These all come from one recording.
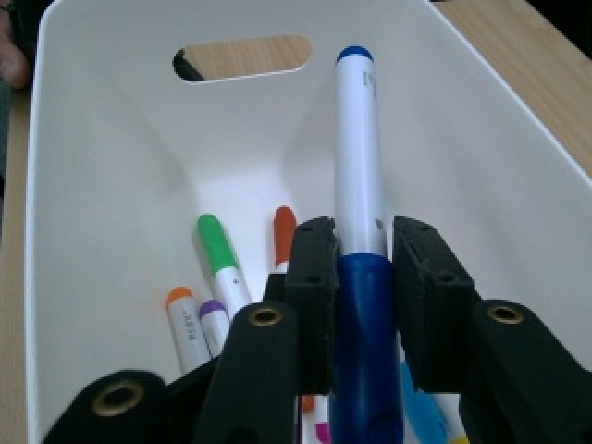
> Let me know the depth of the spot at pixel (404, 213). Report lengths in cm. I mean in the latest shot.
Around 27.8 cm.
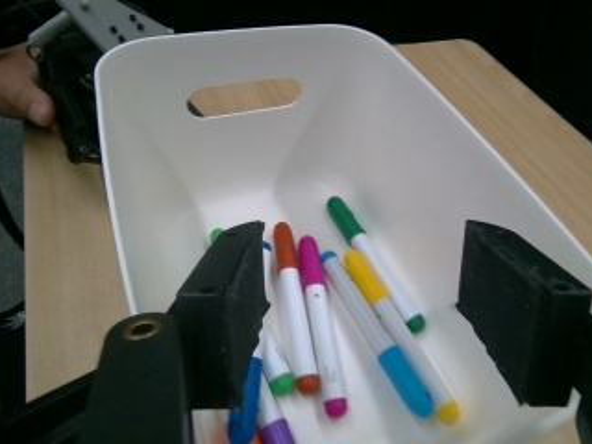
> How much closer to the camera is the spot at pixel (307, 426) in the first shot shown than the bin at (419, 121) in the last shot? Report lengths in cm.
3.6 cm.
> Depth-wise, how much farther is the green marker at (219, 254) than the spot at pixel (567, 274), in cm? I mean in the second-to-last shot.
Around 10.2 cm.
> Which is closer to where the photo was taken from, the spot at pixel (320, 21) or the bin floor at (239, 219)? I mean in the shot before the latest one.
The spot at pixel (320, 21).
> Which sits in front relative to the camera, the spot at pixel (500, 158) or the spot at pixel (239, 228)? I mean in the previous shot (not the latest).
The spot at pixel (500, 158).
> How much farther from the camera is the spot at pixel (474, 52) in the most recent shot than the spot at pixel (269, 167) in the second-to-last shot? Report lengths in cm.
26.6 cm.
